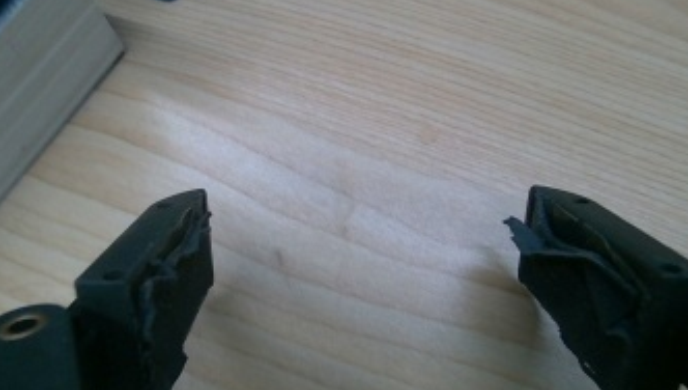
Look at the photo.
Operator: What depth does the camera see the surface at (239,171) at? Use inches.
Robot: 4.8 inches
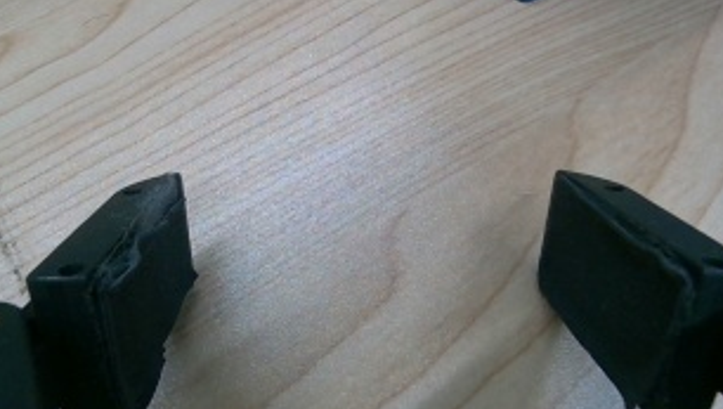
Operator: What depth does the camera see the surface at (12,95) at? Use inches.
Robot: 4.8 inches
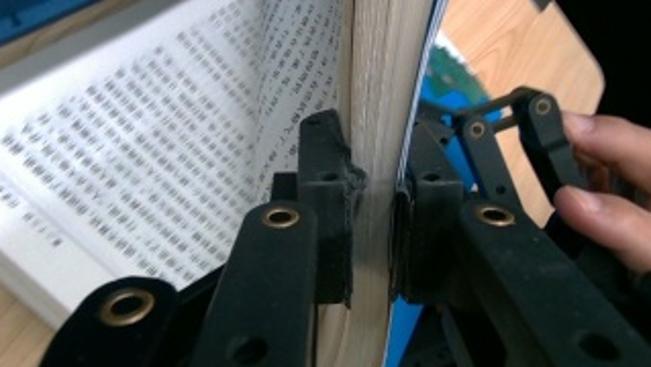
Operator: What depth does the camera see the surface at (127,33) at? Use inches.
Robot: 7.8 inches
